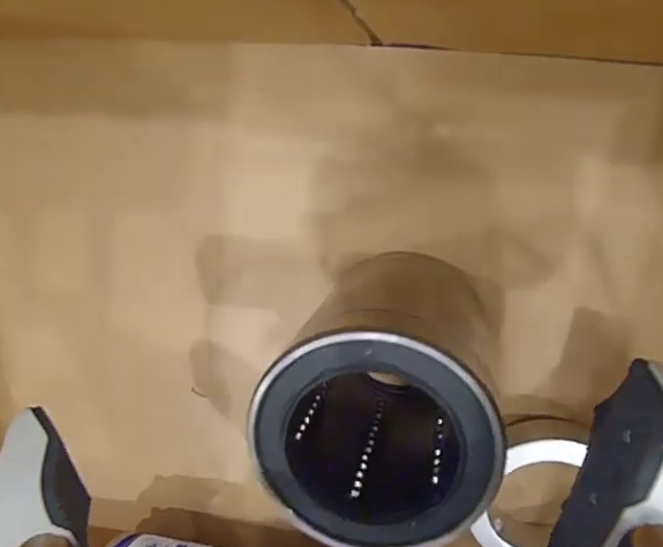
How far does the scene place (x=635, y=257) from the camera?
14.6 centimetres

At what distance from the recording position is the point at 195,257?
0.569 ft

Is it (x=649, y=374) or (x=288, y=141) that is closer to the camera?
(x=649, y=374)

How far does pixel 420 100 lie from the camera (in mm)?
150

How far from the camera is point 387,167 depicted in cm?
15.6

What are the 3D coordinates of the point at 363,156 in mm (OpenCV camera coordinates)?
(8, -31, 156)

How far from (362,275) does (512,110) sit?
5.7 cm

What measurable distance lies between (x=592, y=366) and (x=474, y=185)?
0.063 m

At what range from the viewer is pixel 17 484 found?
93 mm

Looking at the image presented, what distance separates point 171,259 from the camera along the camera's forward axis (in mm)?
175

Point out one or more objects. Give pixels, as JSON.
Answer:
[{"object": "silver ring", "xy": [525, 504]}]

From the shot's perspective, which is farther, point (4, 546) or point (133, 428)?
point (133, 428)

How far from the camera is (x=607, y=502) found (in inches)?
3.06

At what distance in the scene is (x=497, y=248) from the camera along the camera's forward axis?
15.4 cm

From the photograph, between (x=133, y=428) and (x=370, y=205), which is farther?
(x=133, y=428)

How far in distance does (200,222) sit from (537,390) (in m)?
0.113

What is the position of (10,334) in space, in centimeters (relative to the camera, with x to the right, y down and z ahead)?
(-11.3, 2.1, 19.4)

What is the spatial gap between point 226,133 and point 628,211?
0.111 m
